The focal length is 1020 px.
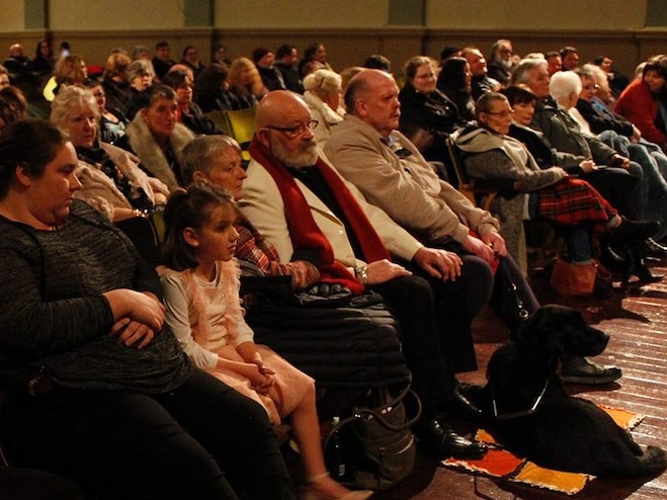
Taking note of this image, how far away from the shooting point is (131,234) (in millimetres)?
2822

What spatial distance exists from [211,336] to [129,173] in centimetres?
161

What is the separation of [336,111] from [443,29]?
7319mm

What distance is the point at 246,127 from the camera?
6.11 meters

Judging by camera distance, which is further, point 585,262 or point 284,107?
point 585,262

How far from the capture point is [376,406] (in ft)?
9.77

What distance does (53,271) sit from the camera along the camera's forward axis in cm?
224

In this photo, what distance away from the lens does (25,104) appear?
378 cm

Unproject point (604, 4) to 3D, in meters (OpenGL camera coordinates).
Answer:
(3.17, 2.87, -11.95)

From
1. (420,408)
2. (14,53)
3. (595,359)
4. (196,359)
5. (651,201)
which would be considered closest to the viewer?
(196,359)

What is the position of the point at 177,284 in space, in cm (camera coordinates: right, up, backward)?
(-40, -9, -262)

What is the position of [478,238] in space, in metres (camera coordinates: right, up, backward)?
(0.59, 0.05, -4.19)

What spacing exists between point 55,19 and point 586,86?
10.6 metres

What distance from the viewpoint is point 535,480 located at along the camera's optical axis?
3.13 meters

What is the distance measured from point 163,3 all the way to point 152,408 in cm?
1296

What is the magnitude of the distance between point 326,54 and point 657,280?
28.0 ft

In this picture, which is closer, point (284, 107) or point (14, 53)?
point (284, 107)

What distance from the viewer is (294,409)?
8.93 feet

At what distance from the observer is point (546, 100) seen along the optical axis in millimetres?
6178

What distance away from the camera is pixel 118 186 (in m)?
4.06

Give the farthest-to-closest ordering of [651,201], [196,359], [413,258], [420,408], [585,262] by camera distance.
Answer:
1. [651,201]
2. [585,262]
3. [413,258]
4. [420,408]
5. [196,359]

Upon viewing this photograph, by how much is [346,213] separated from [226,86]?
4.46 metres

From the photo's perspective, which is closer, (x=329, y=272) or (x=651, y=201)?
(x=329, y=272)
